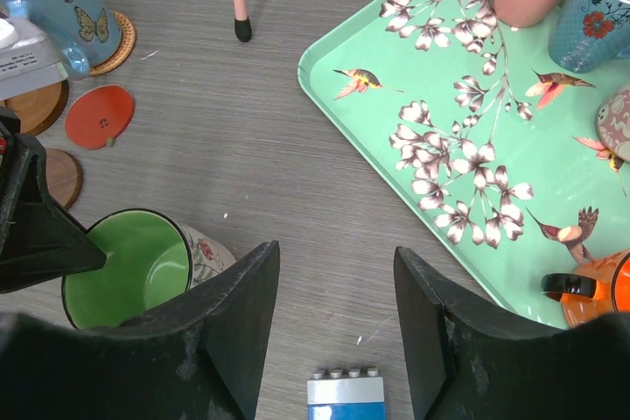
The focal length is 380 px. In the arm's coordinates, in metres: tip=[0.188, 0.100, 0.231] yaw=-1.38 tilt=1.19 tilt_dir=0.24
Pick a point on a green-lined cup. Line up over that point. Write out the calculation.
Green-lined cup: pixel (164, 257)
Spot straight below the gripper: (360, 299)
Offset right in the image ≈ -0.169 m
Offset up in the image ≈ 0.031 m
Image right, in the arm's axes = (cos(yaw), sin(yaw)) = (cos(-1.38), sin(-1.38)) = (0.190, -0.982)
Image up, in the arm's axes = (-sin(yaw), cos(yaw)) = (0.982, 0.190)
Move = offset right * image right + offset up * image up = -0.169 * (0.190, -0.982) + 0.031 * (0.982, 0.190) = (-0.002, 0.172) m
Goal = tip + move = (0.188, 0.100) + (-0.002, 0.172) = (0.186, 0.272) m
Distance to move = sqrt((-0.002)^2 + 0.172^2) = 0.172 m
Lined up to begin with (within 0.02 m)? 0.172 >= 0.02, so no
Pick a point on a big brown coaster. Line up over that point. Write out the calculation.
Big brown coaster: pixel (64, 174)
Spot straight below the gripper: (360, 299)
Offset right in the image ≈ -0.332 m
Offset up in the image ≈ 0.134 m
Image right, in the arm's axes = (cos(yaw), sin(yaw)) = (cos(-1.38), sin(-1.38)) = (0.190, -0.982)
Image up, in the arm's axes = (-sin(yaw), cos(yaw)) = (0.982, 0.190)
Move = offset right * image right + offset up * image up = -0.332 * (0.190, -0.982) + 0.134 * (0.982, 0.190) = (0.069, 0.351) m
Goal = tip + move = (0.188, 0.100) + (0.069, 0.351) = (0.257, 0.451) m
Distance to move = sqrt(0.069^2 + 0.351^2) = 0.358 m
Lined up to begin with (within 0.02 m)? 0.358 >= 0.02, so no
